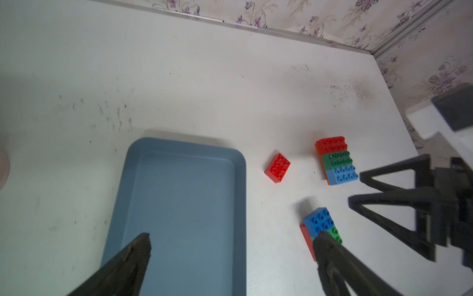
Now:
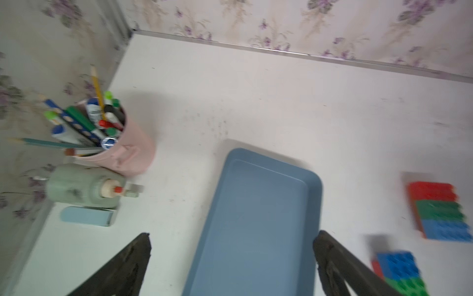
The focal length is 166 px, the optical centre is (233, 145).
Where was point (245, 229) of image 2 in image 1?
[169, 229]
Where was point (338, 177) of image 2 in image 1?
[261, 149]
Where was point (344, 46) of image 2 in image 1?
[255, 12]
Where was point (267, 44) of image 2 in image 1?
[173, 4]
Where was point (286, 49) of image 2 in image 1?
[196, 12]
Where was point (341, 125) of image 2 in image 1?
[259, 96]
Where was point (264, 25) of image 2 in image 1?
out of view
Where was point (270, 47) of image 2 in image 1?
[176, 9]
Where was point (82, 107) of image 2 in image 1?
out of view
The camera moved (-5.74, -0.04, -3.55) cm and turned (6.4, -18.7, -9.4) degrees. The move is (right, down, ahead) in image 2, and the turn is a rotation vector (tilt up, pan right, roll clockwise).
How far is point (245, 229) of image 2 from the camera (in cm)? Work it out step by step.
Match in image 1: (169, 229)
Lens distortion: small, but non-square pixels can throw off triangulation
Depth ≈ 30.5 cm
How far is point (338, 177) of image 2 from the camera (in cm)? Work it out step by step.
Match in image 1: (261, 149)
Lens distortion: small
Corrected for the turn = (261, 149) rotated by (-6.4, 18.7, 9.4) degrees = (320, 179)
Shift in x = 320 - 338 = -18 px
Pixels from centre = 320 - 233 = 87 px
Depth = (focal length * move right - pixels from centre * move ahead) / shift = (166 * (-5.74) - 87 * (-3.55)) / (-18) = (-952.84 - (-308.85)) / (-18) = -643.99 / (-18) = 35.8 cm
